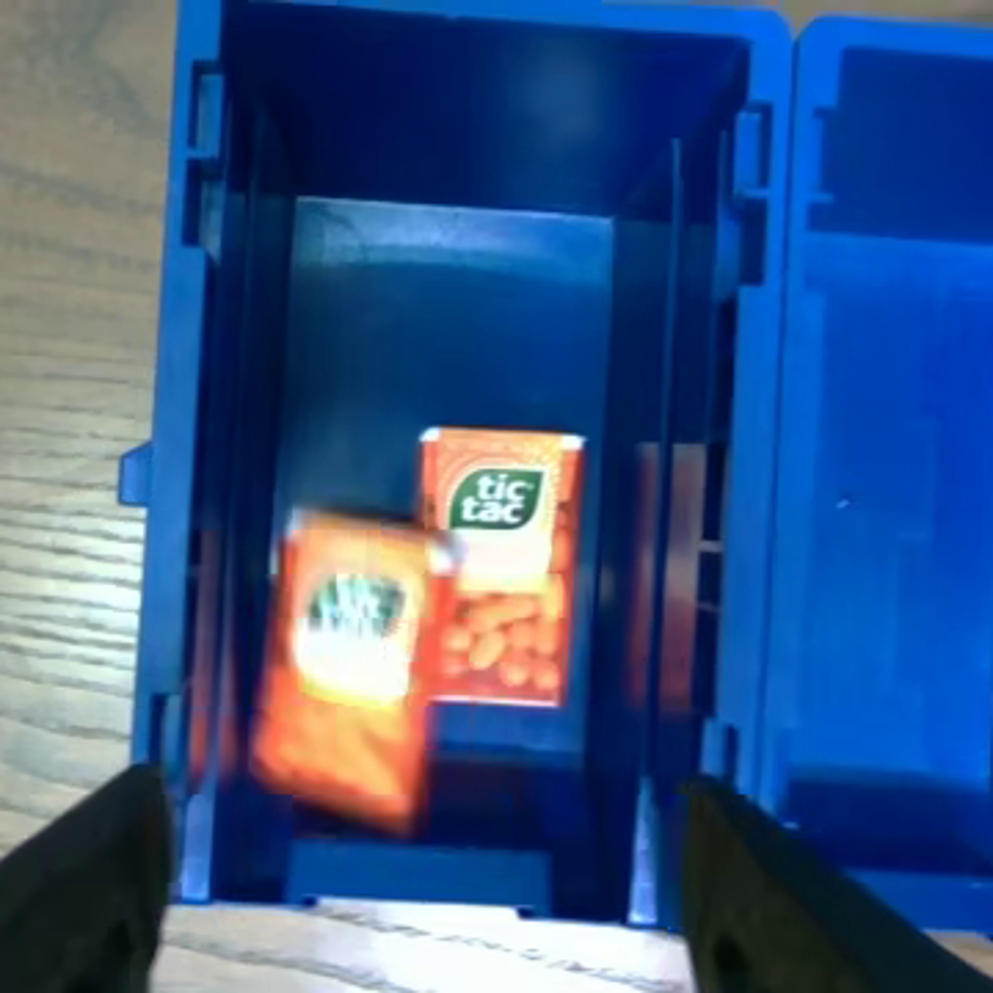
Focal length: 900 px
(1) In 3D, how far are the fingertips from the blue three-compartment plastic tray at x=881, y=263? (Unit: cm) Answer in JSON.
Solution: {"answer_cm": 19.6}
